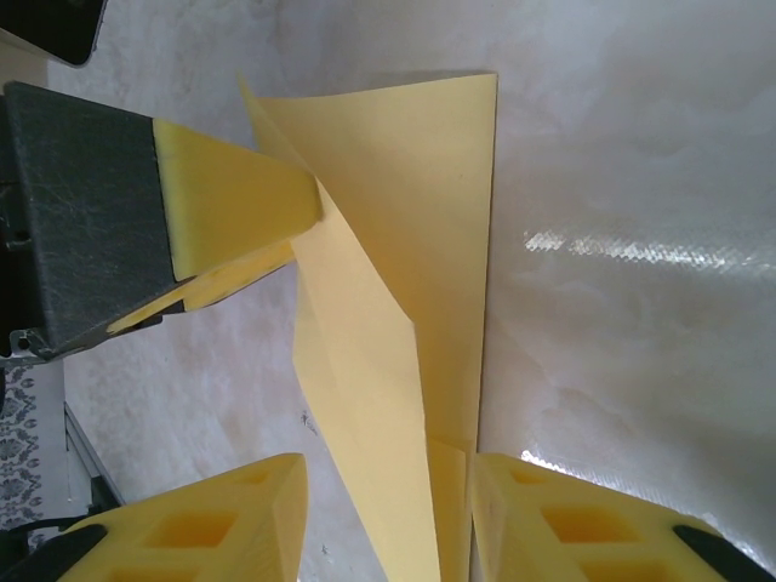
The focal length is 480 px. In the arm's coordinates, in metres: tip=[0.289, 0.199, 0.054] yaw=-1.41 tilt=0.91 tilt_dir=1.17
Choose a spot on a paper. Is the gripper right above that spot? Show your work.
Paper: at (400, 157)
Going straight down, the gripper lands at: (520, 427)
Error right in the image ~ -0.038 m
Error up in the image ~ 0.077 m
Image right, in the arm's axes = (cos(yaw), sin(yaw)) = (cos(-1.41), sin(-1.41)) = (0.160, -0.987)
Image up, in the arm's axes = (-sin(yaw), cos(yaw)) = (0.987, 0.160)
Move = error right * image right + error up * image up = -0.038 * (0.160, -0.987) + 0.077 * (0.987, 0.160) = (0.070, 0.050) m
Goal = tip + move = (0.289, 0.199) + (0.070, 0.050) = (0.359, 0.249) m
Distance to move = sqrt(0.070**2 + 0.050**2) = 0.086 m
Lined up (within 0.02 m)? 0.086 >= 0.02, so no
